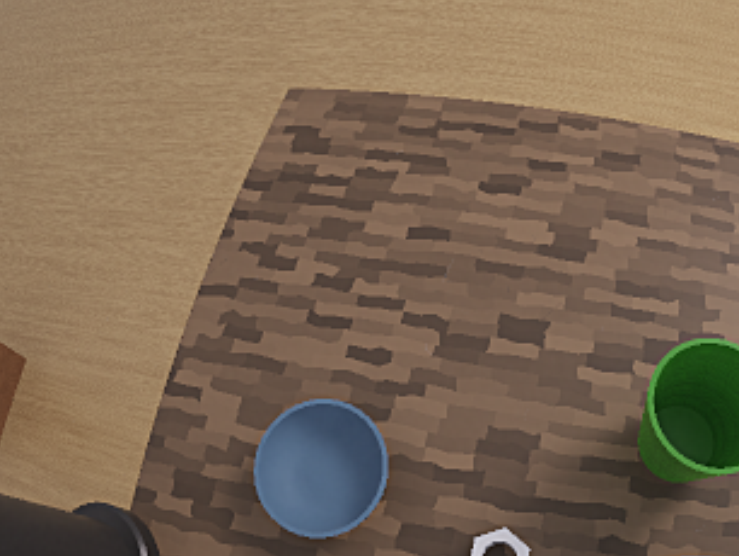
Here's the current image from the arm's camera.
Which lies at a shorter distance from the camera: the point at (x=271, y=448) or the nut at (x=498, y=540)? The nut at (x=498, y=540).
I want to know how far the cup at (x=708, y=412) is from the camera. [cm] Approx. 33.7 cm.
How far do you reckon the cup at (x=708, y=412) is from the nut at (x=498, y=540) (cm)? Approx. 15.3 cm.
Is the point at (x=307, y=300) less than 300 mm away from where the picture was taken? Nope.
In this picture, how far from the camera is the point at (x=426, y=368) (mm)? Approx. 405 mm.
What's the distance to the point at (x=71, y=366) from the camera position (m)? Approx. 1.525 m.
